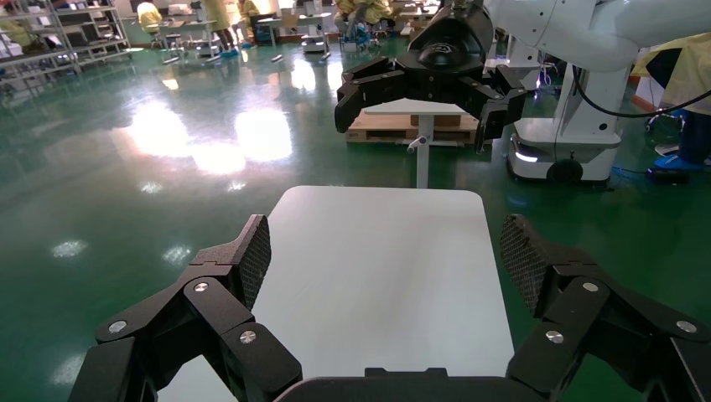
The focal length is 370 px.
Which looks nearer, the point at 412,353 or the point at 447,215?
the point at 412,353

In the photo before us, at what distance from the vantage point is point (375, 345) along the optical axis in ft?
1.987

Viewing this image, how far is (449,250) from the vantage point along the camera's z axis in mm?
810

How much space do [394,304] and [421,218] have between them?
0.289m

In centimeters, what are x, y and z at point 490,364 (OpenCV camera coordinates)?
(21.5, 25.6, 58.1)

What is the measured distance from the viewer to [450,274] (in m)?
0.751

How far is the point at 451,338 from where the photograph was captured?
61.8 cm

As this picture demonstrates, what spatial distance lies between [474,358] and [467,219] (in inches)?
15.33

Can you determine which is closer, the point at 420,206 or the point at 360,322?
the point at 360,322

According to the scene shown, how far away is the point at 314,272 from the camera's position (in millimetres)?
740

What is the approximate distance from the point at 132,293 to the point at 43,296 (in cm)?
37.4

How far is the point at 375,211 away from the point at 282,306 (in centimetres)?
35.7

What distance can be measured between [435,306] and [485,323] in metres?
0.091

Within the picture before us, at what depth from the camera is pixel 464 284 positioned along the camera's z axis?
2.391 ft

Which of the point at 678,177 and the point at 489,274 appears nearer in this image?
the point at 489,274

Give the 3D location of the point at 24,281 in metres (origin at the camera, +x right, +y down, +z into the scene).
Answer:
(-1.509, 0.348, 1.645)

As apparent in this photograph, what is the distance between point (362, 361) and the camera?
0.579 metres

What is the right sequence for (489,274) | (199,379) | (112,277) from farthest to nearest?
(112,277) > (489,274) > (199,379)

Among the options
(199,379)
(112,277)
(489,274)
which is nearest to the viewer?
(199,379)

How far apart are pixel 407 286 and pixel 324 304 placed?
0.167m

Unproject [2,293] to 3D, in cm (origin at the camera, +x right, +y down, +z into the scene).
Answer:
(-155.4, 38.7, 159.0)

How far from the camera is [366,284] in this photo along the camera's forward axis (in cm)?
72.0

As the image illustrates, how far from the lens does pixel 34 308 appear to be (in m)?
1.528
